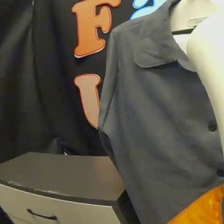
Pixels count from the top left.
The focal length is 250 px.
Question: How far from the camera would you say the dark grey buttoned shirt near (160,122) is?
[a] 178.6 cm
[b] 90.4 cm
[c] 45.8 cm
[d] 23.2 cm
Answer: [c]

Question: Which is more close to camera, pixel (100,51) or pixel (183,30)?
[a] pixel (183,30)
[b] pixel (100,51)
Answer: [a]

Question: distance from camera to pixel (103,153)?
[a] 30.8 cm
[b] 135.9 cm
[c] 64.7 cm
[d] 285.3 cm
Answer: [b]

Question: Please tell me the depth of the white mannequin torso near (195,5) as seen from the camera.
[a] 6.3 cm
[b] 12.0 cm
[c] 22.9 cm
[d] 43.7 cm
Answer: [d]

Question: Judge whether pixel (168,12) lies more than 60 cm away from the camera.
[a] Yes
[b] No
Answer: [b]

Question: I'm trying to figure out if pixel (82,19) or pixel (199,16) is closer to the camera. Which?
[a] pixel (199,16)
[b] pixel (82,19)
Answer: [a]

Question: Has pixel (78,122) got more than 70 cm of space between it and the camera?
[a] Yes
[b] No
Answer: [a]

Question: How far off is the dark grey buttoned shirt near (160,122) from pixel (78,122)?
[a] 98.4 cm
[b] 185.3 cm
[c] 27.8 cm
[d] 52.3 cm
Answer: [a]

